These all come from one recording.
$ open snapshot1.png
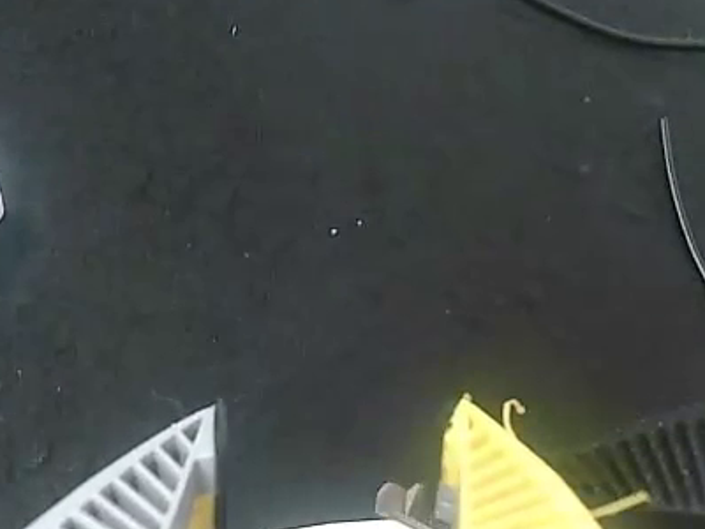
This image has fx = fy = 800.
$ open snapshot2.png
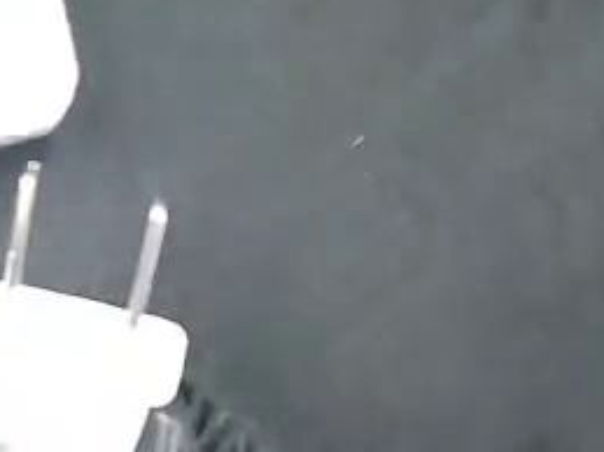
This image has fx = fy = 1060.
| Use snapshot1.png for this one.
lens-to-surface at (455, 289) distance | 0.25 metres |
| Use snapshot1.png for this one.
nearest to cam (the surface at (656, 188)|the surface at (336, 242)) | the surface at (336, 242) |
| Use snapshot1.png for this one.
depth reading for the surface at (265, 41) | 0.28 metres |
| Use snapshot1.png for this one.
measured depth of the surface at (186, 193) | 0.24 metres |
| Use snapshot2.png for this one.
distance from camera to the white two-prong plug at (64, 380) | 0.11 metres |
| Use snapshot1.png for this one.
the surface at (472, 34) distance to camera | 0.31 metres |
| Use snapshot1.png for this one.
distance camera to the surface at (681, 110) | 0.31 metres |
